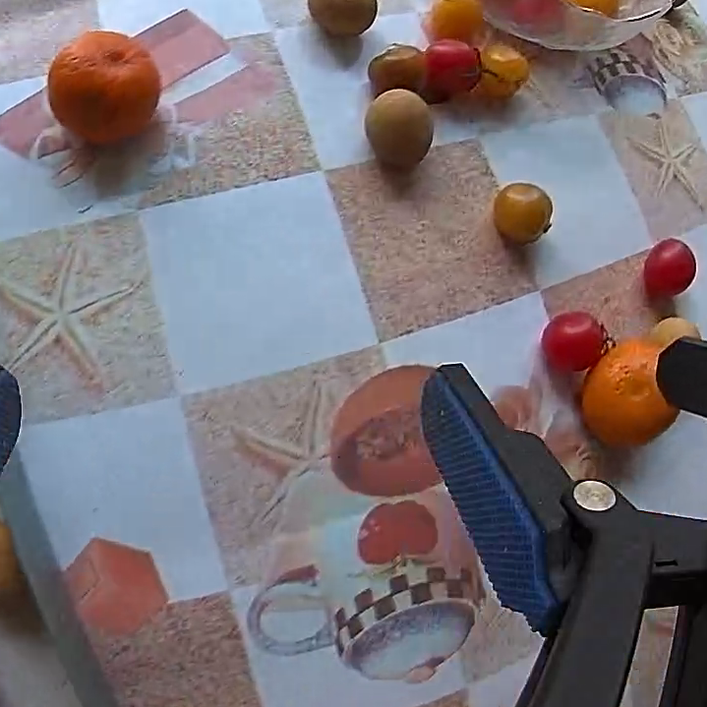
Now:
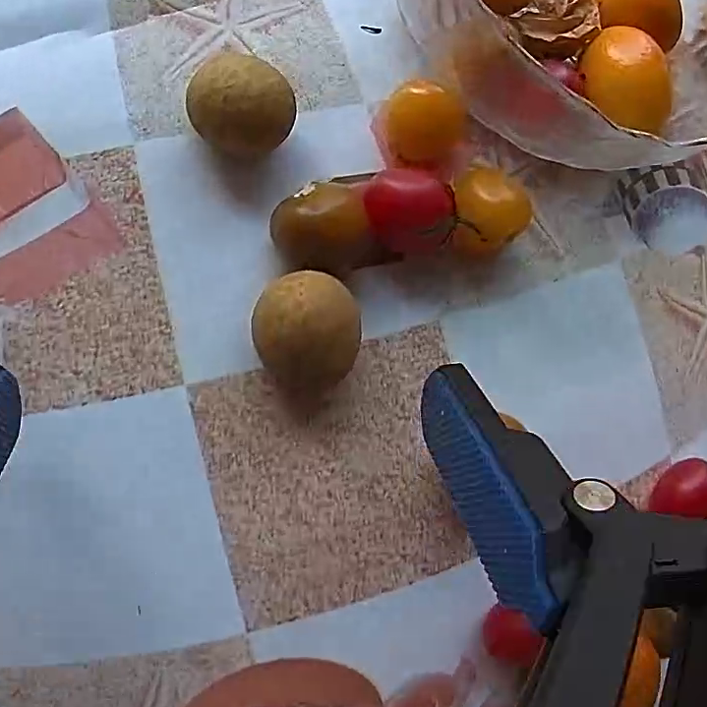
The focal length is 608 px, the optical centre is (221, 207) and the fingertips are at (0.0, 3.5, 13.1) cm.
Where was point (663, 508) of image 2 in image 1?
[652, 269]
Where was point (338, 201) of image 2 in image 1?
[411, 54]
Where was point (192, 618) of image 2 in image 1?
[338, 336]
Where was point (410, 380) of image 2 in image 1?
[464, 171]
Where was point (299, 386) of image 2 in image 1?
[399, 161]
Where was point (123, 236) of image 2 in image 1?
[272, 83]
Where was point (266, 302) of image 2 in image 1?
[375, 109]
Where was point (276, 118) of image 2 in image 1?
[368, 9]
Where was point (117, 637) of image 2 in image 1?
[286, 353]
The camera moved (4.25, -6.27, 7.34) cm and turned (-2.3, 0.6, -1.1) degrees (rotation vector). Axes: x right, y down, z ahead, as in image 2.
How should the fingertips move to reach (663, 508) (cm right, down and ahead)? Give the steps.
In image 1: (652, 269)
Lens distortion: too large to triangulate
Depth ≈ 11.8 cm
Right of the camera ≈ 12.1 cm
Down from the camera ≈ 8.2 cm
Offset = (right, down, depth) - fingertips = (12.1, 8.2, 11.8) - (0.0, 3.5, 13.1) = (12.1, 4.7, -1.3) cm
If I closed now, would that point be between the fingertips? no
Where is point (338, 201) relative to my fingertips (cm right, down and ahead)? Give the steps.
In image 1: (411, 54)
Lens distortion: too large to triangulate
Depth ≈ 13.6 cm
Right of the camera = (x - centre x) * depth / focal length = (338 - 221) * 13.6 / 608 = 2.6 cm
Down from the camera = (y - centre y) * depth / focal length = (201 - 207) * 13.6 / 608 = -0.1 cm
Offset = (right, down, depth) - fingertips = (2.6, -0.1, 13.6) - (0.0, 3.5, 13.1) = (2.6, -3.6, 0.5) cm
If I closed now, would that point be between the fingertips? no
